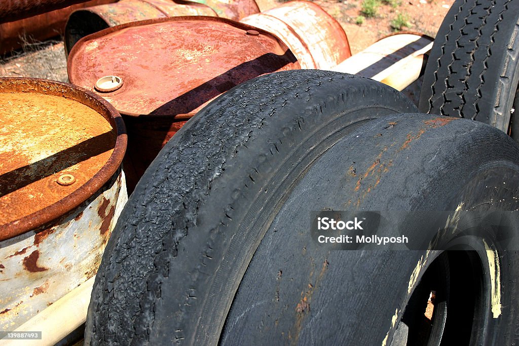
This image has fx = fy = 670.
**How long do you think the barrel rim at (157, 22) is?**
1.8 feet.

